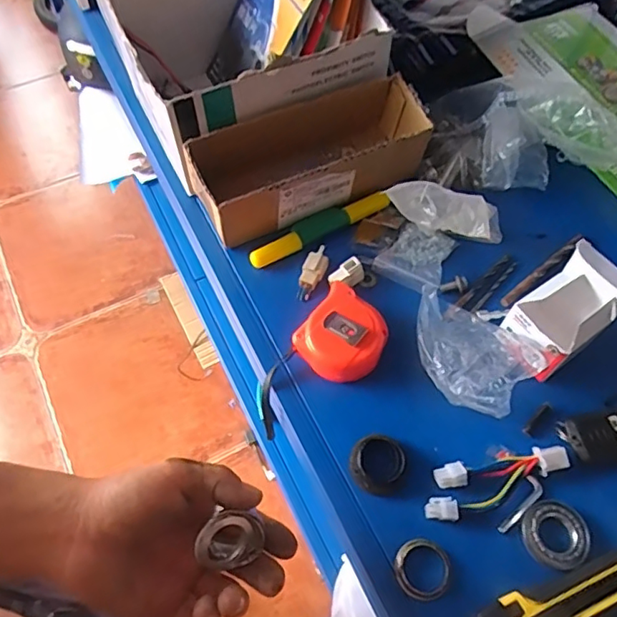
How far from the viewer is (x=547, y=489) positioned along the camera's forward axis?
15.87 inches

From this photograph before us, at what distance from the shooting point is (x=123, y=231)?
1562mm

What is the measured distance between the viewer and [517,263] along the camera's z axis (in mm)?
501

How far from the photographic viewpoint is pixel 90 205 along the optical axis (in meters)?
1.596

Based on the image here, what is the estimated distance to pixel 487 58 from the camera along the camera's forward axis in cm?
56.7

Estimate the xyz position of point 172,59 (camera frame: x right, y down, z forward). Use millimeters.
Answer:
(-141, -259, 580)

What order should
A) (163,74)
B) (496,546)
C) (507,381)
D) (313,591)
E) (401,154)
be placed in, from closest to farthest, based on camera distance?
(496,546) < (507,381) < (401,154) < (163,74) < (313,591)

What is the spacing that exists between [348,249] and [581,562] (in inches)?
11.82

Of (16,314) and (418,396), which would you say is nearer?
(418,396)

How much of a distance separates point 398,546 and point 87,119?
121.0 centimetres

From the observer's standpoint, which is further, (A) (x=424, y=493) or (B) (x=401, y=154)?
(B) (x=401, y=154)

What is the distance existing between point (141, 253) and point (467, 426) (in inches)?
50.64

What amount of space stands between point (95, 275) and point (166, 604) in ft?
4.265

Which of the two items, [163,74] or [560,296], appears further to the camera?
[163,74]

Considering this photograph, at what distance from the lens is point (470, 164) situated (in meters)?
0.529

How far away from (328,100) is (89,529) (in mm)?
392

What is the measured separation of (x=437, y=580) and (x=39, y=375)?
4.075 feet

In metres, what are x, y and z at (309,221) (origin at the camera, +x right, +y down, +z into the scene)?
(0.001, -0.081, 0.520)

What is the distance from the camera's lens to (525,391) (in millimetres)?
438

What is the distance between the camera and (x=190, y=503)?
1.102 ft

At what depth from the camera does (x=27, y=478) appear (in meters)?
0.328

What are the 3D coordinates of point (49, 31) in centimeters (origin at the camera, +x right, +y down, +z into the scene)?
(-83.7, -89.3, 179.7)

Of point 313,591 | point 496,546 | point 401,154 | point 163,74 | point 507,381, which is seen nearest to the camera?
point 496,546
